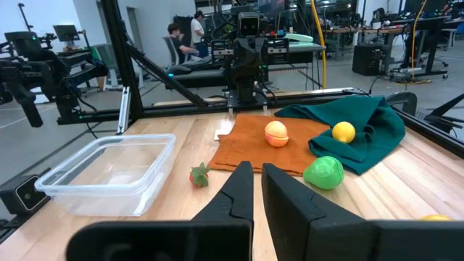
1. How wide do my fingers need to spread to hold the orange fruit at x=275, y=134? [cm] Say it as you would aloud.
five centimetres
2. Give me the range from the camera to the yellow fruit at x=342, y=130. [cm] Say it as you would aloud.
forty-eight centimetres
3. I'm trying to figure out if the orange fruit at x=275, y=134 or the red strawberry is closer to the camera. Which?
the red strawberry
